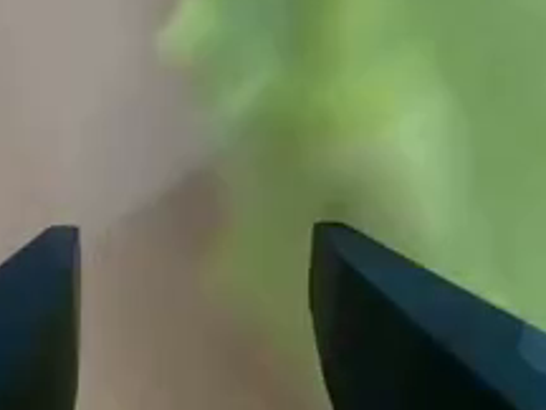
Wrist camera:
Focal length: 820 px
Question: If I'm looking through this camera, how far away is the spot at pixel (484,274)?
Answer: 16.6 cm.

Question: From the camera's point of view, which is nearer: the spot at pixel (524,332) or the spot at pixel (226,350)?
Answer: The spot at pixel (524,332).

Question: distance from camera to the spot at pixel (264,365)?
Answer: 18.6 cm.

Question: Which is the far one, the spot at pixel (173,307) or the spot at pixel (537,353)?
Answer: The spot at pixel (173,307).

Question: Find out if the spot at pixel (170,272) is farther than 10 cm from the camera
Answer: Yes.

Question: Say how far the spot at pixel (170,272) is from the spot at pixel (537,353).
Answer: 13.2 cm.

